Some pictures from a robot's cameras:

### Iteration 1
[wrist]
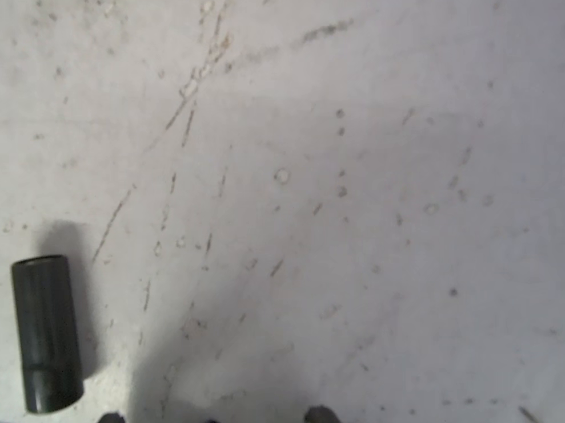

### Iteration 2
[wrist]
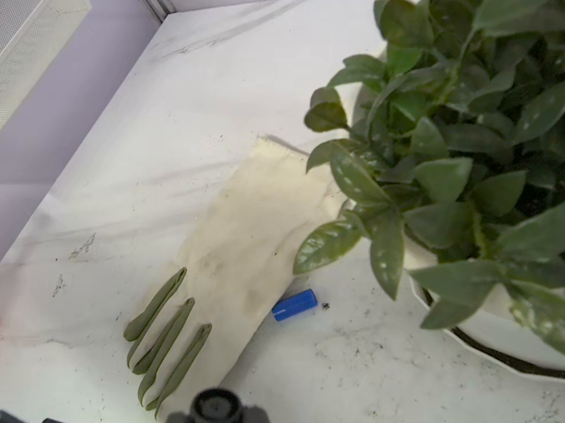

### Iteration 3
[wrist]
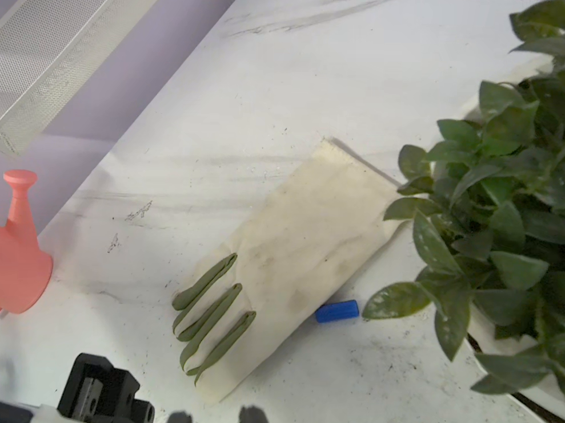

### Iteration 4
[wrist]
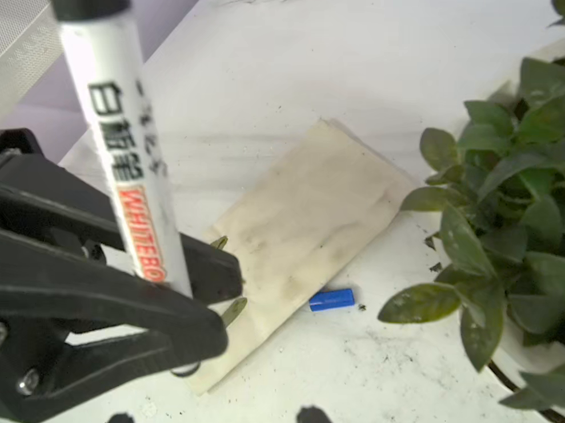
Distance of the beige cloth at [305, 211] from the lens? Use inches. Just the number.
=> 14.3
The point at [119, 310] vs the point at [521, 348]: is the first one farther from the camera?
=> No.
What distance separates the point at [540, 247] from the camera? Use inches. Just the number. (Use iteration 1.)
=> 3.9
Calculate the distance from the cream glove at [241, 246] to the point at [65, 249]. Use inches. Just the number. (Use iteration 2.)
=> 11.2
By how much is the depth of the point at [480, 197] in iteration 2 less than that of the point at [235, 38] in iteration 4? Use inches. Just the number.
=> 15.9
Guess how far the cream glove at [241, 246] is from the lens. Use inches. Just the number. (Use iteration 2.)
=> 13.6
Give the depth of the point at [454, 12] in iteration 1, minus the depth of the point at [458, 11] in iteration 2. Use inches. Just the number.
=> -2.7
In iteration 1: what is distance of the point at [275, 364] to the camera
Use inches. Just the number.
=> 3.8
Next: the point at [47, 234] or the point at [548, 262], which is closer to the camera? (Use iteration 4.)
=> point at [47, 234]
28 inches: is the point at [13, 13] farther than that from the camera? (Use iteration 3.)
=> No.
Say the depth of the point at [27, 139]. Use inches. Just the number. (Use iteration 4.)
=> 5.2
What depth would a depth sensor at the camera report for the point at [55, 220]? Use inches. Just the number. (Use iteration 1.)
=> 3.6
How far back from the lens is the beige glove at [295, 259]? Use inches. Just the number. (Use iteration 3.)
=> 14.3
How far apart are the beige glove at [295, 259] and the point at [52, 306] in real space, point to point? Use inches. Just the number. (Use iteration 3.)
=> 14.0
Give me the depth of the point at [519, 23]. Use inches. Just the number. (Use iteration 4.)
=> 15.6
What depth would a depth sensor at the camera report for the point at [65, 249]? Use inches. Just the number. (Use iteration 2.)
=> 18.6
